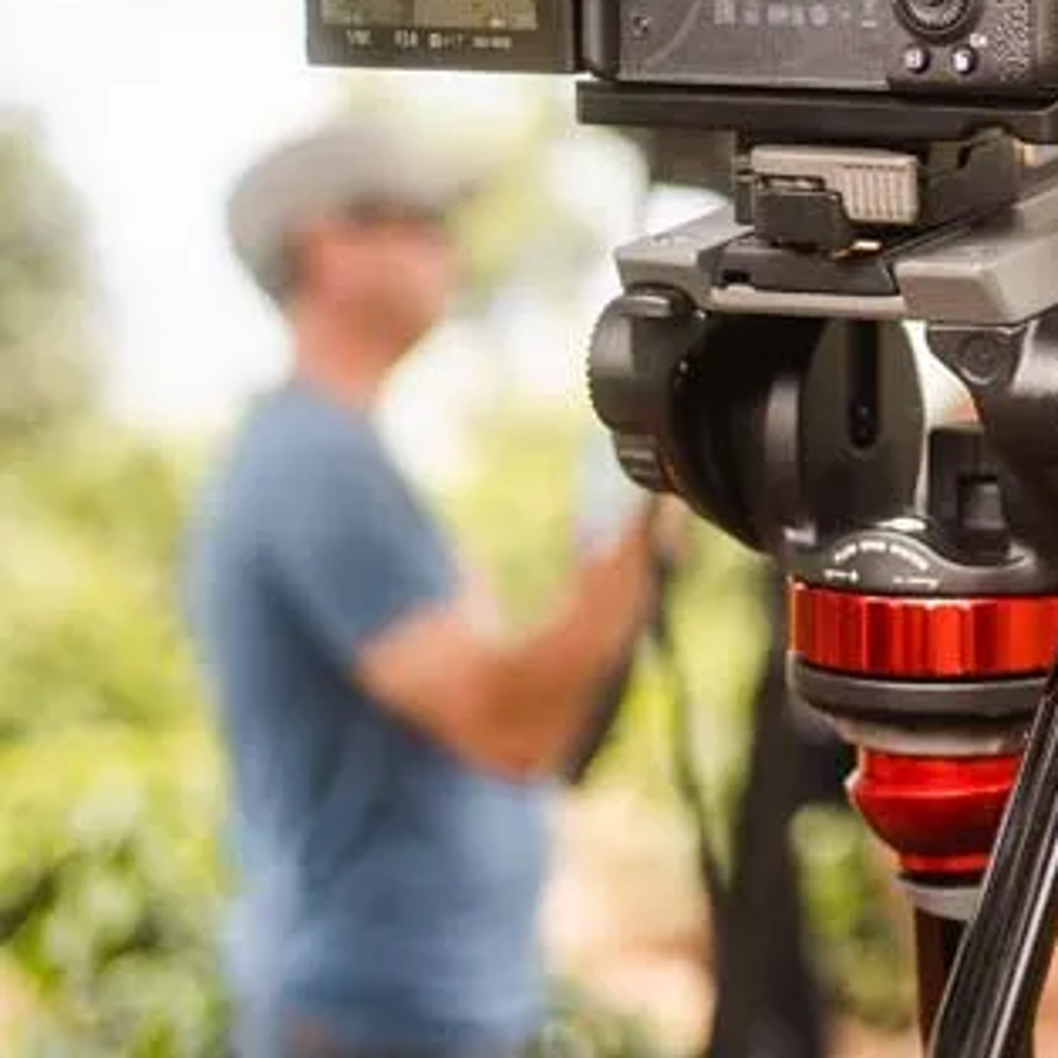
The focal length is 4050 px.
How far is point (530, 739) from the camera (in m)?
1.391
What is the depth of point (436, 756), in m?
1.437
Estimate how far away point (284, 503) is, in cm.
141.3
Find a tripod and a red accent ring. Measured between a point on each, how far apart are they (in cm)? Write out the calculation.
Tripod: pixel (995, 510), depth ~ 96.2 cm
Red accent ring: pixel (924, 631), depth ~ 95.0 cm
Gap across the image ~ 3.2 cm
Depth gap = 96.2 - 95.0 = 1.2 cm
Distance = sqrt(gap across the image**2 + depth gap**2) = sqrt(3.2**2 + 1.2**2) = 3.4 cm
